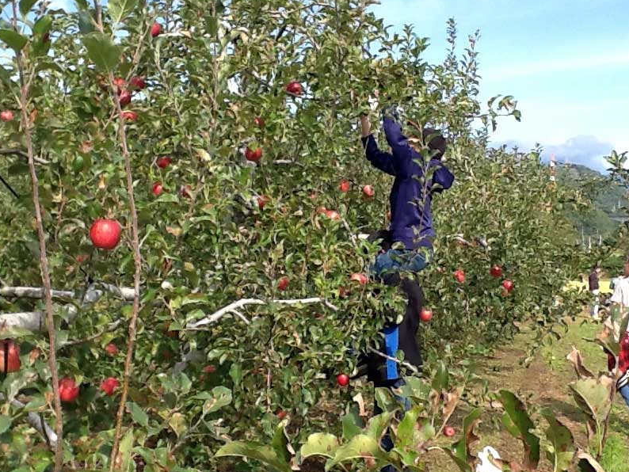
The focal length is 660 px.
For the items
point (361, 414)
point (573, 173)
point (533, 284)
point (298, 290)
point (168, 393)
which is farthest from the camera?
point (573, 173)

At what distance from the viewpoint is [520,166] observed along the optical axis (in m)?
6.36

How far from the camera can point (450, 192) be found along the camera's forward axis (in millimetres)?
5131

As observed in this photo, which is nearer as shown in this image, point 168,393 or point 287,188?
point 168,393

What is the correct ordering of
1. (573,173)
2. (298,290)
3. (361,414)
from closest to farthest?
(361,414)
(298,290)
(573,173)

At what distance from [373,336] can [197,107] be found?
1.36m

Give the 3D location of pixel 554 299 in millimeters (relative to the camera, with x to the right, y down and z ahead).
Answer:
(1847, 490, 5069)

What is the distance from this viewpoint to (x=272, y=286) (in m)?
2.63

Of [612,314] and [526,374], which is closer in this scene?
[612,314]

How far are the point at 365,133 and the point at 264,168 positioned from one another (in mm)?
593

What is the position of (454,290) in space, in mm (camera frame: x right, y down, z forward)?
(1043, 404, 4916)

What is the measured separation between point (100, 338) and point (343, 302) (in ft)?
4.17

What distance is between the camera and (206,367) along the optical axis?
276cm

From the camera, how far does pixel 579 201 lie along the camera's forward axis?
5.04 meters

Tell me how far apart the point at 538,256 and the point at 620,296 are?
100cm

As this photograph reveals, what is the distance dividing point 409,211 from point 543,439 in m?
2.85

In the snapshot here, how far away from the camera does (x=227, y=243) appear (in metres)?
2.97

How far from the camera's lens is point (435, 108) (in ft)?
12.4

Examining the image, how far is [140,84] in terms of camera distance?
310 centimetres

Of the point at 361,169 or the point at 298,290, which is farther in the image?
the point at 361,169

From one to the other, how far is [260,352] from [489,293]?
106 inches

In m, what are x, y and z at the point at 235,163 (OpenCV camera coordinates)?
(-0.37, -0.34, 3.06)

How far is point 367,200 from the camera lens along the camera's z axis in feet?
14.1
